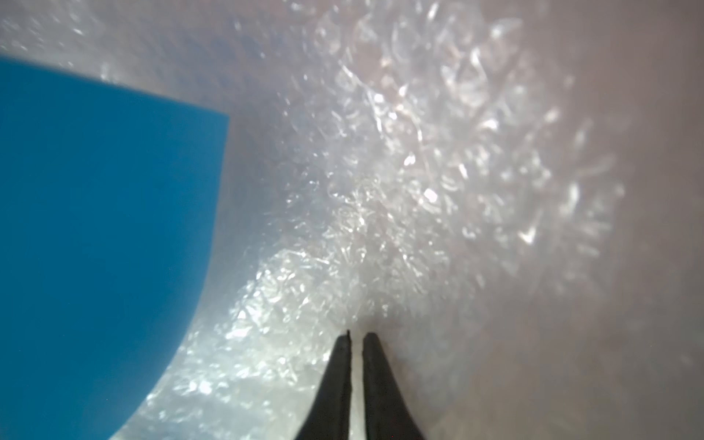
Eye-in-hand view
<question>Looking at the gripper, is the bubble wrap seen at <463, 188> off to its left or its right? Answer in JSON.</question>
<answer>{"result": "right"}</answer>
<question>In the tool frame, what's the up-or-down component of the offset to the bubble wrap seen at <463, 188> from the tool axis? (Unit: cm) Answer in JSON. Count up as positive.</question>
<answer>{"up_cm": 5.8}</answer>
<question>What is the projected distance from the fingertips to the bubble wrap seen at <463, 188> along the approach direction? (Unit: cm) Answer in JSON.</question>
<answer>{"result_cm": 1.9}</answer>
